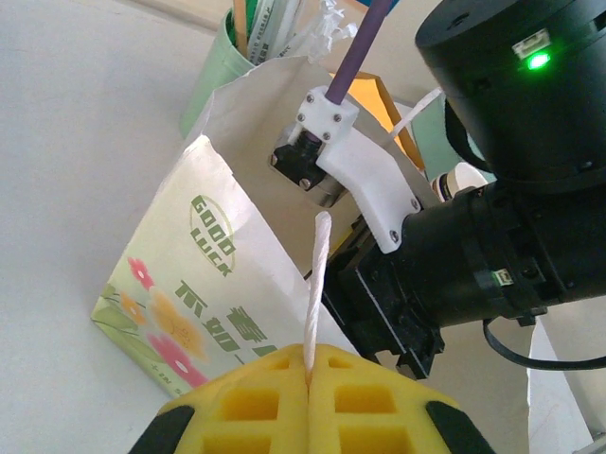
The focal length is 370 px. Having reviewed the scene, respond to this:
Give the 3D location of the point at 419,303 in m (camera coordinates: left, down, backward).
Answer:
(-0.052, 0.034, -0.166)

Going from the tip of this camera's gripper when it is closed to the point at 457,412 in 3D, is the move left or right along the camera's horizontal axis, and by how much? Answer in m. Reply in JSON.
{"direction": "right", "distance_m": 0.024}

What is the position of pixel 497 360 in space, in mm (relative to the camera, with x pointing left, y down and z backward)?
(-115, 80, -219)

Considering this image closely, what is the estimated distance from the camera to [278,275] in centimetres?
14.5

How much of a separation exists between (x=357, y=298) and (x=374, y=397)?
84 millimetres

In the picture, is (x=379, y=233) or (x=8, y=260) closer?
(x=379, y=233)

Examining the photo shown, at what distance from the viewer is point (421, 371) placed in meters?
0.158

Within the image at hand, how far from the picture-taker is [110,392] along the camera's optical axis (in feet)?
1.029

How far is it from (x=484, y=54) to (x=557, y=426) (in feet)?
2.399

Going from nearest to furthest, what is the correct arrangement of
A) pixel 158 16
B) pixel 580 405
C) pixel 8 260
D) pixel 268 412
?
pixel 268 412 < pixel 8 260 < pixel 158 16 < pixel 580 405

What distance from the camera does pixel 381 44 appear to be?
715 millimetres

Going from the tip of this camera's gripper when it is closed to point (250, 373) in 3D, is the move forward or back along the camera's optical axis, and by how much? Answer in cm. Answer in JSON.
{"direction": "back", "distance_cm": 1.8}

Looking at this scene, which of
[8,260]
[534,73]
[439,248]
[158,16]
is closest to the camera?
[534,73]

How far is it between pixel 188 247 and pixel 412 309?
10.4cm

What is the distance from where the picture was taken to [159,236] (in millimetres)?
175

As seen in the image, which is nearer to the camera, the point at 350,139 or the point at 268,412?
the point at 268,412

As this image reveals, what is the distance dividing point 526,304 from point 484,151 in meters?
0.066

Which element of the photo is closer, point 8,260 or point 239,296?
point 239,296

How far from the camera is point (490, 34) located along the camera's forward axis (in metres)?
0.095

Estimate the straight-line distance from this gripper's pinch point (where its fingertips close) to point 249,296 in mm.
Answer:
71

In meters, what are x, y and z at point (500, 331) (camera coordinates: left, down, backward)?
(-0.118, 0.063, -0.222)

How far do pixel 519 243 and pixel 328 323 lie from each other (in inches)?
3.11

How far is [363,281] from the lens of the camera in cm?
15.1

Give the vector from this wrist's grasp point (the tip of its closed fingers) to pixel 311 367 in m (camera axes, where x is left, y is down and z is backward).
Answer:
(0.000, -0.005, 0.016)

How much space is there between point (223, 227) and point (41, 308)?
26.4 centimetres

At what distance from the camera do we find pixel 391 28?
0.687 metres

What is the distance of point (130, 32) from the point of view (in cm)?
50.0
